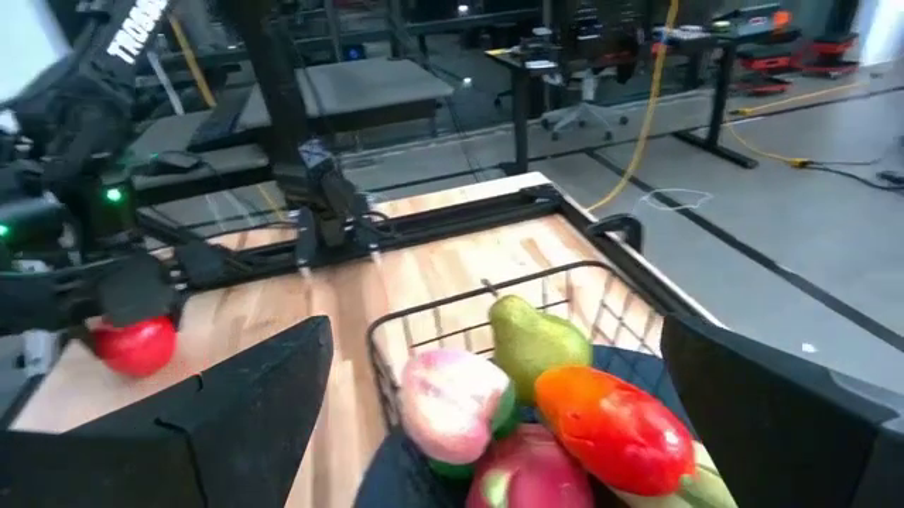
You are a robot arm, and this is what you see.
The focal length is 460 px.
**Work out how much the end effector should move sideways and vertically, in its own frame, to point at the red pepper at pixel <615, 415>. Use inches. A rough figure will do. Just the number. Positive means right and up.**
[3, -5]

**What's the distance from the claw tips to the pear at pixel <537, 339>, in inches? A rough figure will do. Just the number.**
10

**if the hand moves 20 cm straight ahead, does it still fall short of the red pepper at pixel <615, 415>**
No

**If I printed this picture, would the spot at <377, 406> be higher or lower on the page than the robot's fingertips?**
Lower

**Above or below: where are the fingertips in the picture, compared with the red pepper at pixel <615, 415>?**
Above

